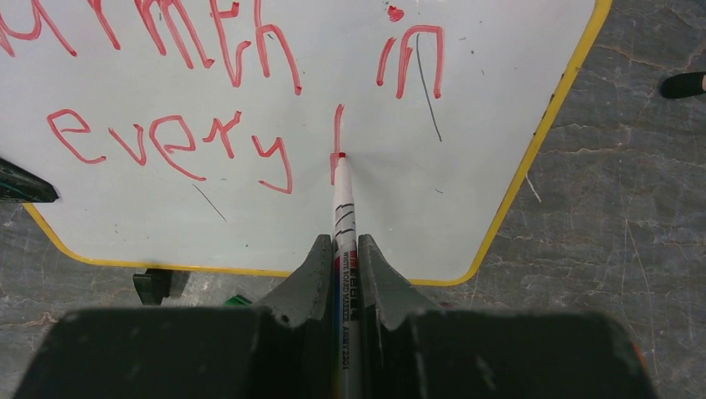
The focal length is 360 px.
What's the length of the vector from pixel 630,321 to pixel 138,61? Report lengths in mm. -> 382 mm
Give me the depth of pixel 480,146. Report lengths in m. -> 0.18 m
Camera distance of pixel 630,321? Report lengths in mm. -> 290 mm
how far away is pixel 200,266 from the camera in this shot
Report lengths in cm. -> 26 cm
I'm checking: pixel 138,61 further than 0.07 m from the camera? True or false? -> true
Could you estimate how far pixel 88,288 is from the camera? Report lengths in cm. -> 28 cm
